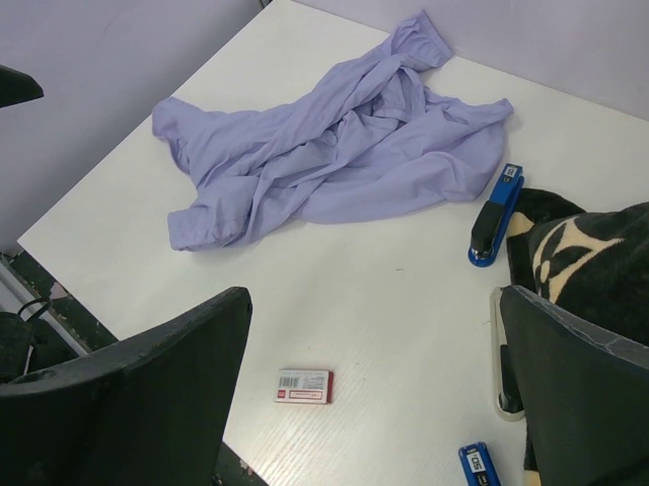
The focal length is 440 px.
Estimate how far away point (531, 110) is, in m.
0.688
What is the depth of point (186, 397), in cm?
10.1
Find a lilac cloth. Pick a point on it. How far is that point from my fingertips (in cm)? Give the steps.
Where the fingertips would meet: at (374, 293), depth ~ 15.0 cm
Lilac cloth: at (376, 149), depth ~ 66.0 cm
Forward = object depth - fingertip depth = 66.0 - 15.0 = 51.0 cm
Right of the fingertips ~ -0.2 cm
Down from the fingertips ~ -16.0 cm
Distance = sqrt(forward**2 + right**2 + down**2) = sqrt(51.0**2 + (-0.2)**2 + (-16.0)**2) = 53.5 cm
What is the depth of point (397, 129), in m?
0.693
